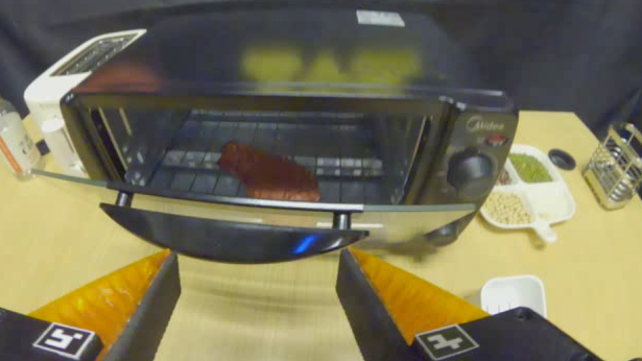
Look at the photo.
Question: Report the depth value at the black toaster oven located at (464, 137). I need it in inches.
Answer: 8.2 in.

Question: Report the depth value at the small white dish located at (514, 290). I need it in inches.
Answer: 10.1 in.

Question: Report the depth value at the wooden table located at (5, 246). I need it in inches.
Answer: 10.7 in.

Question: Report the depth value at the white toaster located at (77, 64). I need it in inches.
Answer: 12.7 in.

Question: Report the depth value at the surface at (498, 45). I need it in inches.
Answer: 21.8 in.

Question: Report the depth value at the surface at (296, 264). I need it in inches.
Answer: 12.8 in.

